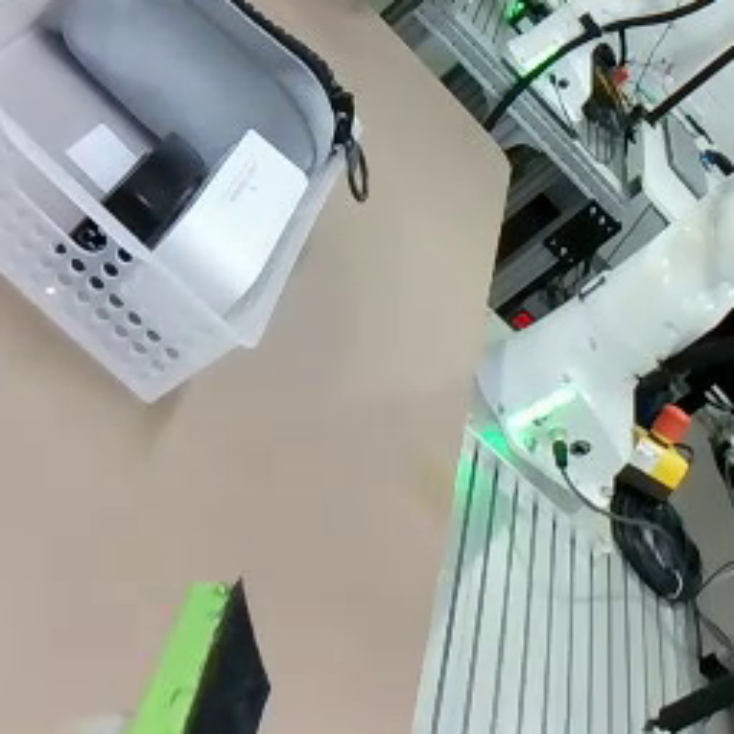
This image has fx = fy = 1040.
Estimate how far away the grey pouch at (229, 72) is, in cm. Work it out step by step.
Actual size: about 9.0 cm
Opposite edges: (176, 134), (273, 24)
Size in the image = sqrt((273 - 176)^2 + (134 - 24)^2) = 147 px
Depth = focal length * actual size / size in the image = 1040 * 9.0 / 147 = 63.7 cm
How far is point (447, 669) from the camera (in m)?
0.771
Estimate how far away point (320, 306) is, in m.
0.677
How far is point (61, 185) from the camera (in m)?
0.426
